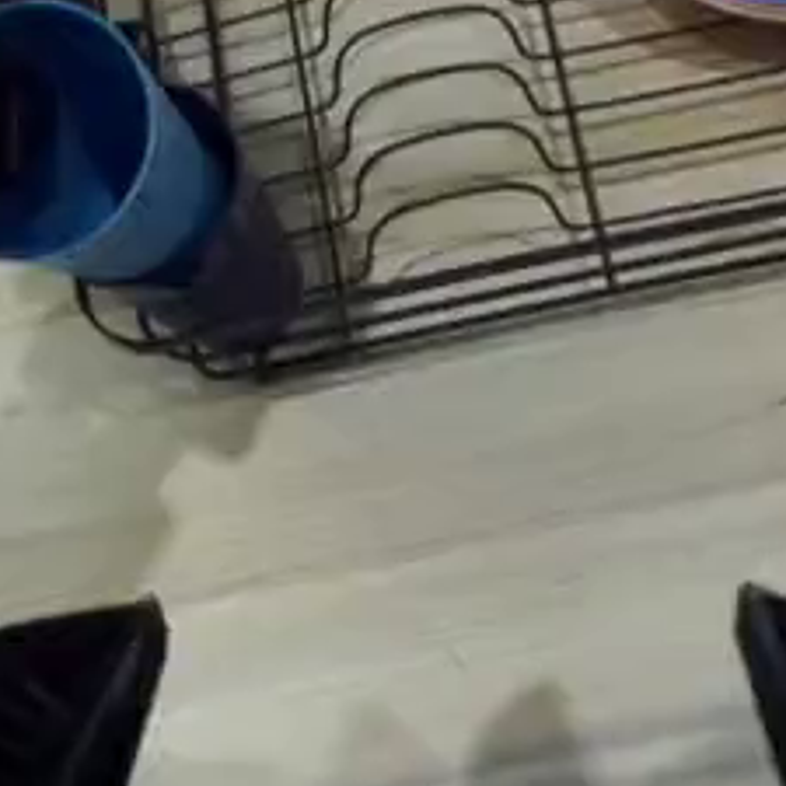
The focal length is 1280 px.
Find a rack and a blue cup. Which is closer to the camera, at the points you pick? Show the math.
Rack: pixel (543, 141), depth ≈ 54.9 cm
Blue cup: pixel (103, 155), depth ≈ 41.2 cm
Compare the depths: 41.2 < 54.9
Closer: blue cup
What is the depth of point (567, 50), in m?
0.55
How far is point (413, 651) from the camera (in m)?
0.51
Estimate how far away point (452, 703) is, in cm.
50.1
